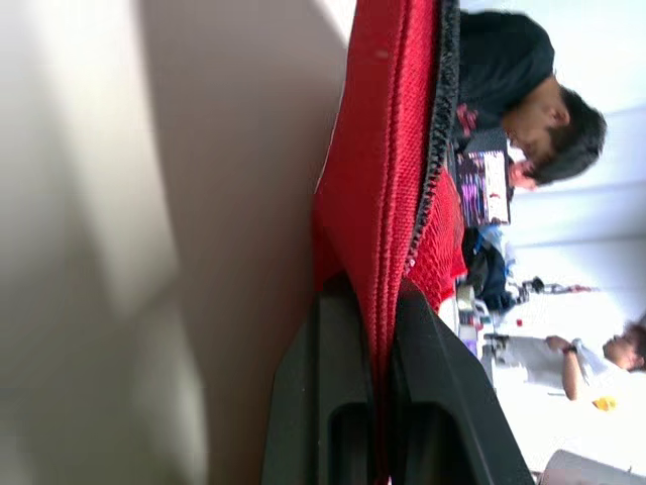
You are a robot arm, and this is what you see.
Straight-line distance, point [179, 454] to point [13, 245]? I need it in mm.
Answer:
44 millimetres
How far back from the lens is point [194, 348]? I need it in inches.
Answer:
3.0 inches
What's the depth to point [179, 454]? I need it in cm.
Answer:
7.0 centimetres
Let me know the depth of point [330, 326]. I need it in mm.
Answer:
64 millimetres
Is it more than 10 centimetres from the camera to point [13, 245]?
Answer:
no
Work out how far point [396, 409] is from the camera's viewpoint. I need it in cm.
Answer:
6.2 centimetres
